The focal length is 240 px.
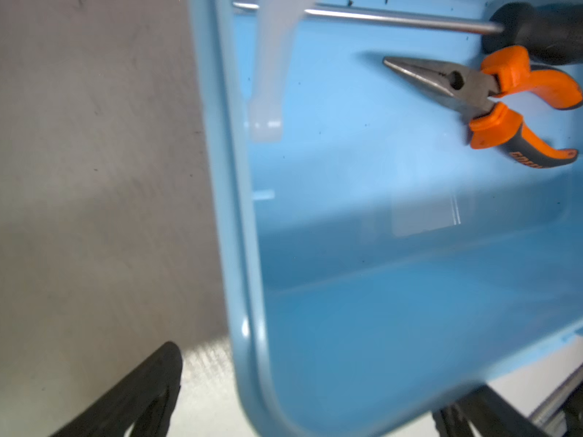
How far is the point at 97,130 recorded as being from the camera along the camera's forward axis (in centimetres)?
9.5

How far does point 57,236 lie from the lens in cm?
9.4

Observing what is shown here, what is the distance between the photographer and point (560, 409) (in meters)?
0.211

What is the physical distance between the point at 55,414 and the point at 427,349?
13.9 centimetres

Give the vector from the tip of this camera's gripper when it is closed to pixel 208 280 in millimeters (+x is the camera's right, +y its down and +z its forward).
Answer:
(-41, -24, 15)

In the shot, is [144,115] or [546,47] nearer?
[144,115]

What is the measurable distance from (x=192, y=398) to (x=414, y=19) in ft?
0.649

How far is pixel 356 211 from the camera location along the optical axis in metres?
0.118

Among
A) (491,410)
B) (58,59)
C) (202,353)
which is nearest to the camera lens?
(491,410)

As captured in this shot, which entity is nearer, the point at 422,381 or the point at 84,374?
the point at 422,381

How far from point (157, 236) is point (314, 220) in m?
0.066

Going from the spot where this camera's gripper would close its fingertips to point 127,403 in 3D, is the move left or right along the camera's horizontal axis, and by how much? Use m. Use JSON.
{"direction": "left", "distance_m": 0.050}

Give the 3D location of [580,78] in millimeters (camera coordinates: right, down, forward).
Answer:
(186, -84, 147)

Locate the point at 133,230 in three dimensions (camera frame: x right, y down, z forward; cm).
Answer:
(-6.3, 0.5, 10.1)

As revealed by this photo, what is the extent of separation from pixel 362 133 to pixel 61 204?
0.409 ft

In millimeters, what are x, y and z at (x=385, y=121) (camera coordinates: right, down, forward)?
(47, -45, 118)

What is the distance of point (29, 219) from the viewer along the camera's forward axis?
91 millimetres

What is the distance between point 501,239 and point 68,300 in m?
0.222

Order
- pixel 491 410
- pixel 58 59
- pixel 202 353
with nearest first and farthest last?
pixel 491 410, pixel 58 59, pixel 202 353

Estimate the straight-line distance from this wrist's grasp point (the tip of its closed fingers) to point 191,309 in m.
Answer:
0.052

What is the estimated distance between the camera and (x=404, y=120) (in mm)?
121

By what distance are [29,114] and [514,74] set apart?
206mm

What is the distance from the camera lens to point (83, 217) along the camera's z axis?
0.096 meters

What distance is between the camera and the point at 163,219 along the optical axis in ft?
0.340

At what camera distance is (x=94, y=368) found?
101 millimetres

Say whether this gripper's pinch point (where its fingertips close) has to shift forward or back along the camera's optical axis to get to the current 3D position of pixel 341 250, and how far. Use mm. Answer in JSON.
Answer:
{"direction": "forward", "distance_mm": 21}

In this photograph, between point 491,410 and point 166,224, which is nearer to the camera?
point 491,410
